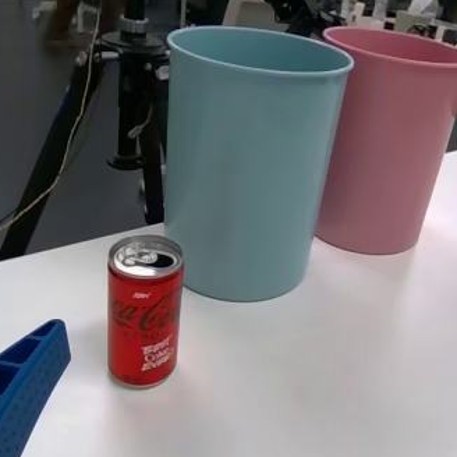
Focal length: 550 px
Operator: How far apart, point to point, are the pink bin at (399, 110) and the light blue bin at (251, 138)? (Unit: mm) Answer in a sentence.
Robot: Between the pink bin at (399, 110) and the light blue bin at (251, 138), the distance is 178 mm.
Operator: camera to the can at (144, 283) distance pls
(Unit: mm) Answer in a sentence.
Robot: The distance from the camera to the can at (144, 283) is 359 mm.
Operator: Do you know how wide the light blue bin at (251, 138) is? (Unit: mm) Tell me briefly.
Robot: The light blue bin at (251, 138) is roughly 143 mm across.
Operator: Before I do anything, I need to know how wide the can at (144, 283) is. (Unit: mm) Answer in a sentence.
Robot: The physical width of the can at (144, 283) comes out to 47 mm.
Operator: What's the end-to-end length of the light blue bin at (251, 138)? (Unit: mm) Answer in a sentence.
Robot: In real life, the light blue bin at (251, 138) is about 265 mm long.
Operator: How long does the can at (144, 283) measure from end to end? (Unit: mm) Answer in a sentence.
Robot: At full length, the can at (144, 283) measures close to 109 mm.
Operator: What depth does the camera see the pink bin at (399, 110) at? (Unit: mm) Answer in a sentence.
Robot: In camera coordinates, the pink bin at (399, 110) has a depth of 537 mm.
